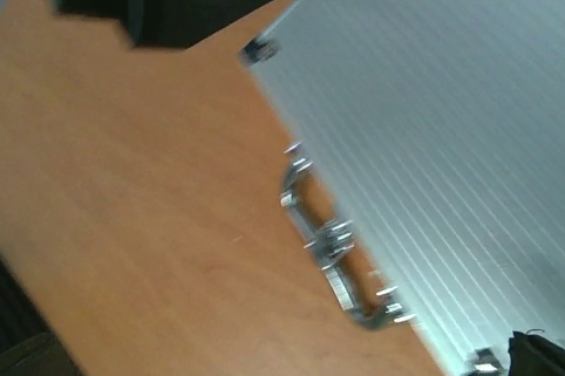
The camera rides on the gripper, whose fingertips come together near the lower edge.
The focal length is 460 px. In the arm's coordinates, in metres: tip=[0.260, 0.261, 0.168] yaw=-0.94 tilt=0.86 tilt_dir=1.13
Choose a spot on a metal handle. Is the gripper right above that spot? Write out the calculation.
Metal handle: pixel (327, 240)
Going straight down, the gripper lands at: (442, 341)
Offset right in the picture ≈ -0.060 m
Offset up in the picture ≈ 0.055 m
Picture right, in the arm's axes = (cos(yaw), sin(yaw)) = (cos(-0.94), sin(-0.94)) = (0.590, -0.808)
Picture up, in the arm's axes = (-sin(yaw), cos(yaw)) = (0.808, 0.590)
Move = offset right × picture right + offset up × picture up = -0.060 × (0.590, -0.808) + 0.055 × (0.808, 0.590) = (0.009, 0.081) m
Target = tip + move = (0.260, 0.261) + (0.009, 0.081) = (0.269, 0.342) m
Length of the move = √(0.009² + 0.081²) = 0.081 m
Lined up (within 0.02 m)? 0.081 ≥ 0.02, so no
